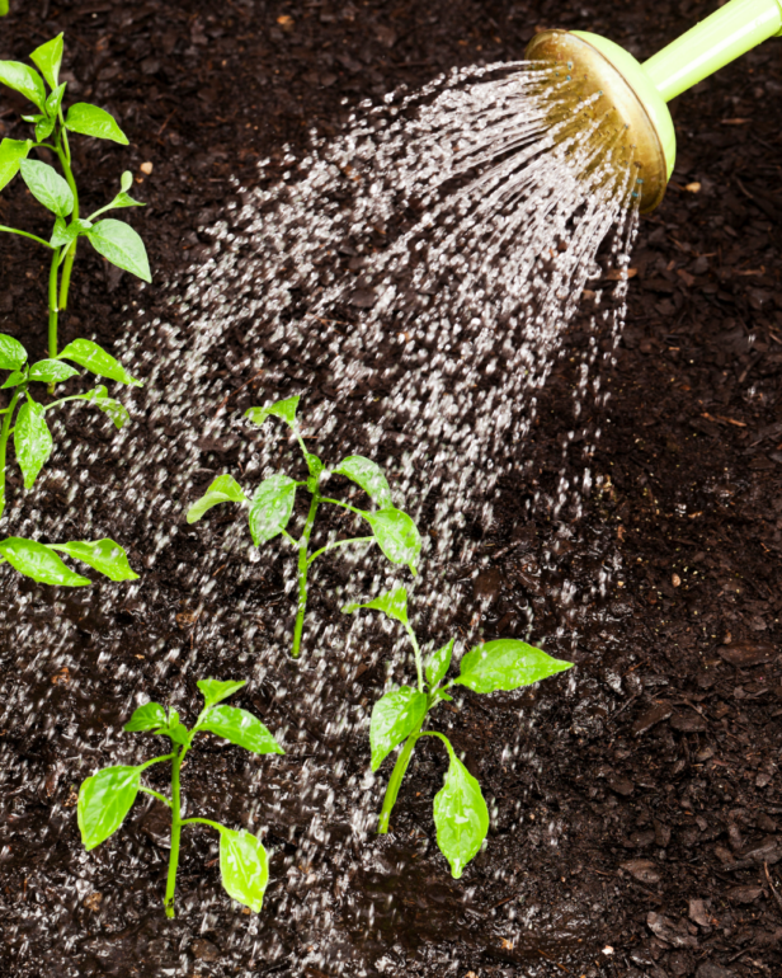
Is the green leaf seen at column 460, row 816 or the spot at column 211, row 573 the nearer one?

Between the spot at column 211, row 573 and the green leaf seen at column 460, row 816, the nearer to the camera turns out to be the green leaf seen at column 460, row 816.

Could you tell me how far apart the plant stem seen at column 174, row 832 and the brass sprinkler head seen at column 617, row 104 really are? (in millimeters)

Straight-line distance, the plant stem seen at column 174, row 832 to the brass sprinkler head seen at column 617, row 104: 398 millimetres.

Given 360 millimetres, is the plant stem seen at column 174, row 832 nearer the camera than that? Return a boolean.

False

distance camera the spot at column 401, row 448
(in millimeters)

Seen from the camera, the spot at column 401, row 448 lies at a depth of 762 millimetres.

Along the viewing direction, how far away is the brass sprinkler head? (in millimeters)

The picture puts the brass sprinkler head at a depth of 670 millimetres.

